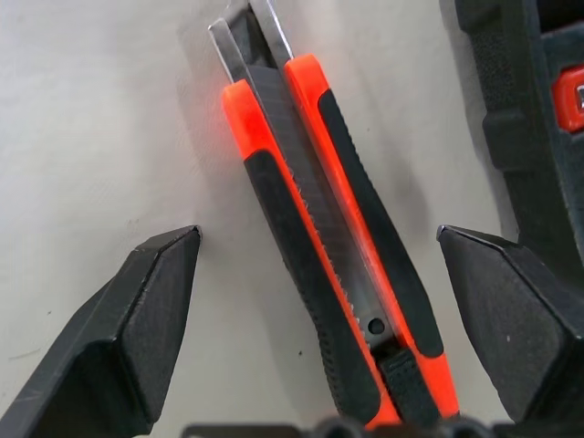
Q: When you look at this photo, can you tell me which of the two, the worktop at (82,118) or the spot at pixel (162,301), is positioned farther away from the camera that took it? Return JSON.
A: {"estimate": "worktop at (82,118)"}
Q: How far away from the viewer does the utility knife at (319,246) sit, in cm? Return JSON.
A: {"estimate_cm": 9.4}
Q: Which sits further from the lens, the spot at pixel (320,289) or the spot at pixel (519,372)? Return JSON.
A: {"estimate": "spot at pixel (320,289)"}
Q: What's the range from the camera to the spot at pixel (213,246), in cm? Return JSON.
A: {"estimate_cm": 10.4}
Q: Quick check: how far is the utility knife at (319,246) from the worktop at (82,118), in cm? Return JSON.
A: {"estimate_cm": 7.1}
Q: How far is the spot at pixel (97,200) from where the picture was taken, in cm? Return JSON.
A: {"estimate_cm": 9.7}
